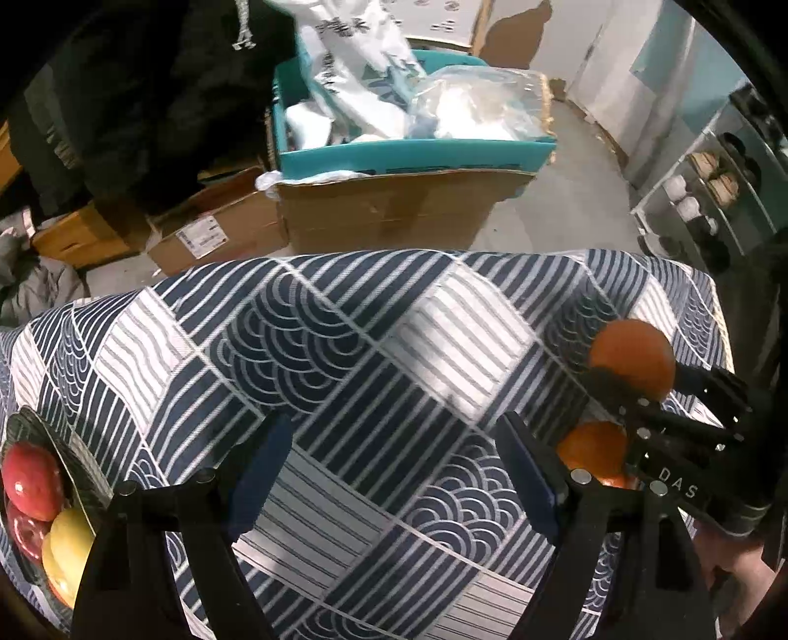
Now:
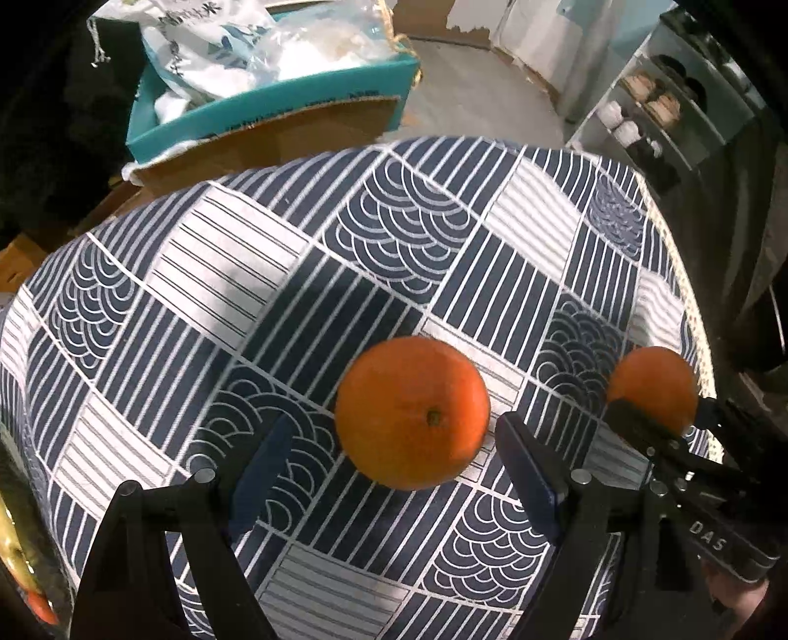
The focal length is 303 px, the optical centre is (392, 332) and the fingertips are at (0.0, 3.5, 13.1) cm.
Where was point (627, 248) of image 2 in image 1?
[698, 347]
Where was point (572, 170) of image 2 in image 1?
[675, 283]
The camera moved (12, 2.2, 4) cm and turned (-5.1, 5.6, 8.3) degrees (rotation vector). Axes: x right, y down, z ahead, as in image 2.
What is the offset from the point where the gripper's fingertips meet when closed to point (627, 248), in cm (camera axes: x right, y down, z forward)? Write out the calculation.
In image 1: (698, 347)
Lens distortion: too large to triangulate
Estimated depth ≈ 20.2 cm
Right of the camera ≈ 21.1 cm
Down from the camera ≈ -7.4 cm
From the fingertips = (right, down, depth) − fingertips = (21.1, -7.4, 20.2) − (0.0, 3.5, 13.1) = (21.1, -10.9, 7.1) cm
Would the fingertips close on that exact spot? no
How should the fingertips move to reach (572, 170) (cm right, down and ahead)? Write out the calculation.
In image 1: (675, 283)
Lens distortion: noticeable, but triangulation still works here
With the camera's turn undone = (675, 283) rotated by (5.1, -5.6, -8.3) degrees = (619, 224)
Parallax in y = 224 − 170 = 54 px
Pixels from centre = 224 − 332 = -108 px
Depth = (focal length × move down − pixels from centre × move ahead) ÷ parallax = (303 × 2.2 − (-108) × 4) ÷ 54 = (666.6 − (-432)) ÷ 54 = 1098.6 ÷ 54 = 20.3 cm
Right of the camera ≈ 15.9 cm
Down from the camera ≈ -14.2 cm
From the fingertips = (right, down, depth) − fingertips = (15.9, -14.2, 20.3) − (0.0, 3.5, 13.1) = (15.9, -17.7, 7.2) cm
Would the fingertips close on that exact spot? no
